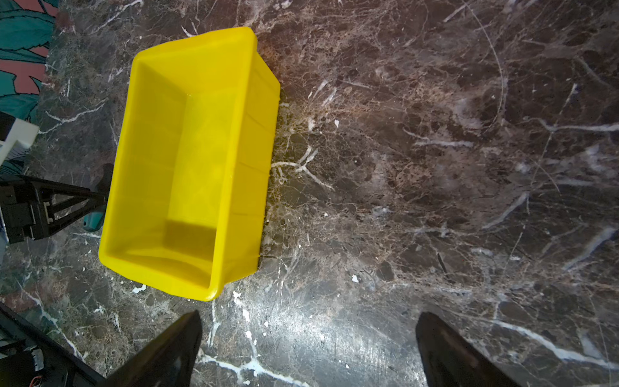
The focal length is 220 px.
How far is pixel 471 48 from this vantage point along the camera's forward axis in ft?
0.68

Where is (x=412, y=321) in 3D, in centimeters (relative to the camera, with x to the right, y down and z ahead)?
(9.6, 10.6, 19.6)

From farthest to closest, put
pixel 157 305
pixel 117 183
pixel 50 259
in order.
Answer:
1. pixel 50 259
2. pixel 157 305
3. pixel 117 183

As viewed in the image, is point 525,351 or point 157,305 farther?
point 157,305

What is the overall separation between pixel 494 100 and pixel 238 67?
25.3cm

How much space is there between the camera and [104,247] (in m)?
0.24

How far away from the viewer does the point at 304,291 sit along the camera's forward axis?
0.23 meters

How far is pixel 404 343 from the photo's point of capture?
196 millimetres

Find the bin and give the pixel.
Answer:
[258, 134]

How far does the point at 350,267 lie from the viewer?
0.22 metres

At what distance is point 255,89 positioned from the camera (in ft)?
0.69

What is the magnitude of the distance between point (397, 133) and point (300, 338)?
224mm

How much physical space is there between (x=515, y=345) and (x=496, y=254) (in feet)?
0.21

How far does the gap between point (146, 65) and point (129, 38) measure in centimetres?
25.8

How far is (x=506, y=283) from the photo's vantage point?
177 millimetres

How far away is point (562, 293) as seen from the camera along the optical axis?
0.16 m

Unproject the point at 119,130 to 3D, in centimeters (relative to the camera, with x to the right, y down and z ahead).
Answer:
(-33.3, -11.0, 38.6)

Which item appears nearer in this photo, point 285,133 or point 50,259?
point 285,133
